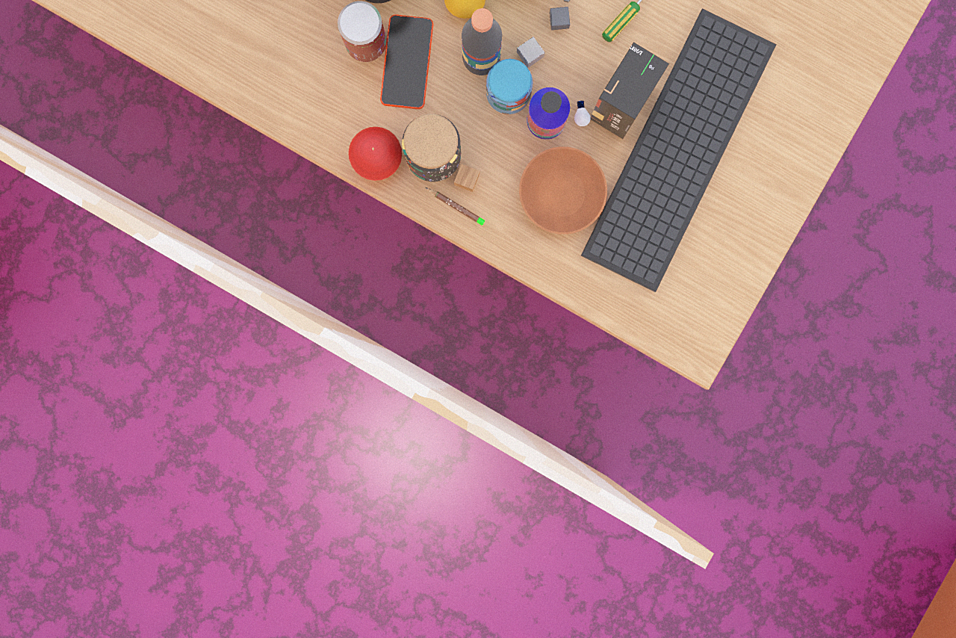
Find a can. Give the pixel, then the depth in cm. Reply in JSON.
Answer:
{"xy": [362, 31], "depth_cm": 209.0}

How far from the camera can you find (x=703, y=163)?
86.13 inches

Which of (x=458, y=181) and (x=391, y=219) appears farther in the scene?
(x=391, y=219)

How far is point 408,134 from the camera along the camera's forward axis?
2073 mm

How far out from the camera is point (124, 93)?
292.5 centimetres

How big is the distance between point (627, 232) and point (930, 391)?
1.045m

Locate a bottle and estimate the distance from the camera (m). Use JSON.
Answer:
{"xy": [481, 42], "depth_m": 2.043}

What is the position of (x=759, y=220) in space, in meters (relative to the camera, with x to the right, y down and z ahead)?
(0.441, -0.154, 2.201)

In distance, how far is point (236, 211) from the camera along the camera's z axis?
114.74 inches

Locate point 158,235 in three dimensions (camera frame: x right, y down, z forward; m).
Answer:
(-0.366, -0.095, 1.608)

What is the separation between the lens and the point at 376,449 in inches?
113.91

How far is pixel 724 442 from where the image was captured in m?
2.896

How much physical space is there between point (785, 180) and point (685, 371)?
0.340 metres

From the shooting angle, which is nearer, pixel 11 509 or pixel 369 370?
pixel 369 370

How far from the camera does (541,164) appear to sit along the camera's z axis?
2.185 metres

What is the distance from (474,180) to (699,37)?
1.378 ft

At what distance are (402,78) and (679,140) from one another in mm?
445

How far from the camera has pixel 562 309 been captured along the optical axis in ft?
9.537
